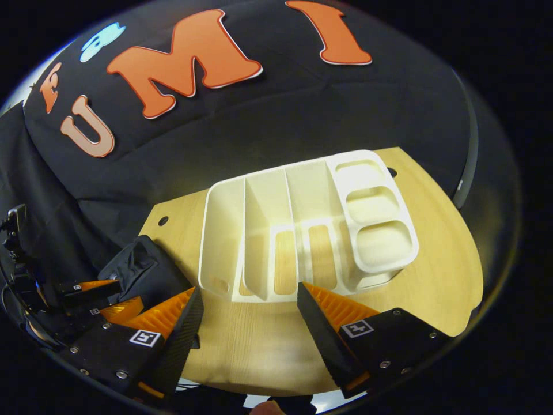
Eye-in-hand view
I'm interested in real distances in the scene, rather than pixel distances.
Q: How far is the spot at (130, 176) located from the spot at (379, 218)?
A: 79.6 cm
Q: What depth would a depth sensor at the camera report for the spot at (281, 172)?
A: 33.4 cm
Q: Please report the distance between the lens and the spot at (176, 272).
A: 39.6 cm
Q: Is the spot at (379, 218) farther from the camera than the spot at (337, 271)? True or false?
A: False
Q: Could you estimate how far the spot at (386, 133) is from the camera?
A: 46.8 cm
